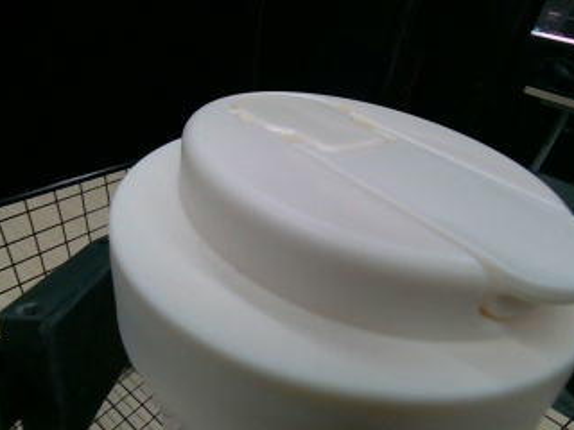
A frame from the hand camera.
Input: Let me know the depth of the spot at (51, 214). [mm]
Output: about 427 mm
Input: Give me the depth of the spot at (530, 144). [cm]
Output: about 155.8 cm
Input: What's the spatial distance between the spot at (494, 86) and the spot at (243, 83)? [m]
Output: about 0.863 m
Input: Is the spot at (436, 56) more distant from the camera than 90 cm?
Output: yes
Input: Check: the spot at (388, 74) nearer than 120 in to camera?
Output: yes
